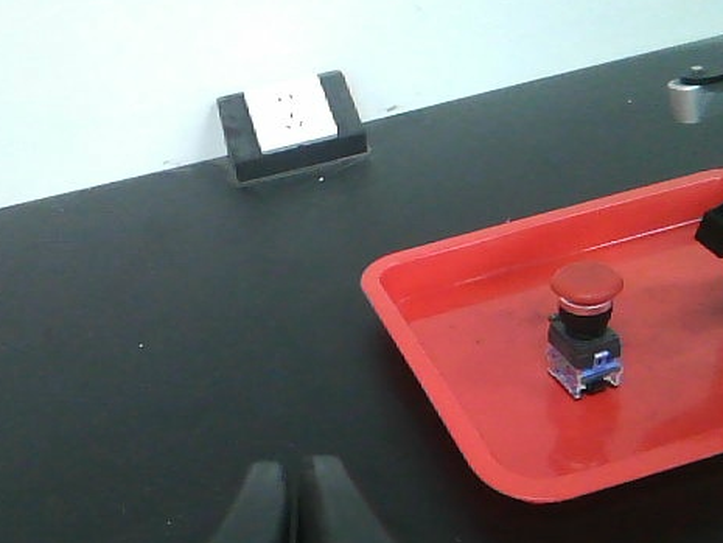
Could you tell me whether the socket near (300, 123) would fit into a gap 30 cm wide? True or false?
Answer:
True.
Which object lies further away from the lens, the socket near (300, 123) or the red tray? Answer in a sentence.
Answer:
The socket is farther.
